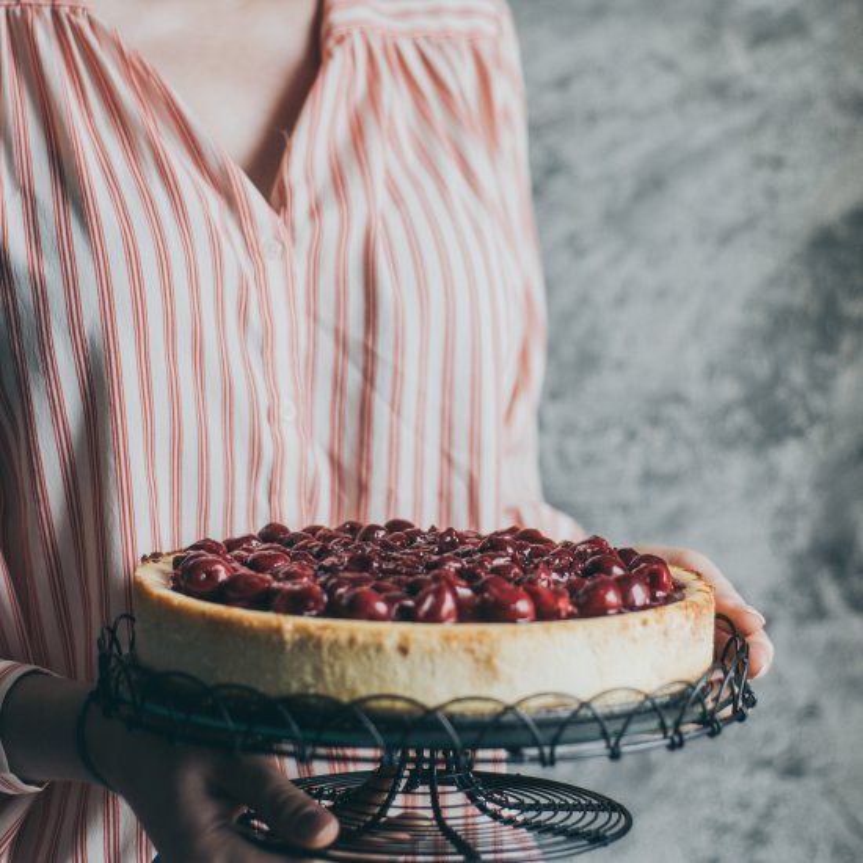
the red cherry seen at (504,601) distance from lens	27 inches
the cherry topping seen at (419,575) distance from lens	28 inches
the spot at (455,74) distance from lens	41 inches
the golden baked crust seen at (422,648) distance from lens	26 inches
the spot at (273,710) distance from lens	26 inches
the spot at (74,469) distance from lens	34 inches
